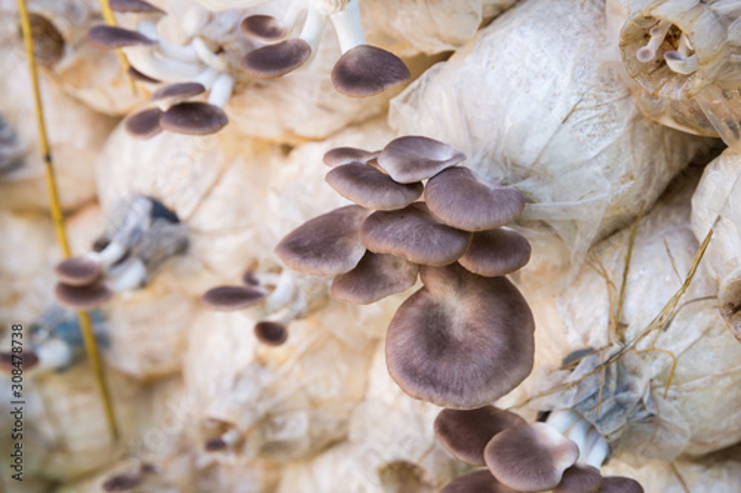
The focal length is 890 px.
> Please estimate the real-world length of the mushroom cluster near (436, 249), taking its longest visible dimension. In mm, please. Number only.
147
> Before I pick it up, is the mushroom cap near (460, 339) wider than 50 mm? (Y/N)
Y
> is the mushroom stem near (160, 65) thinner than 30 mm across
(Y/N)
Y
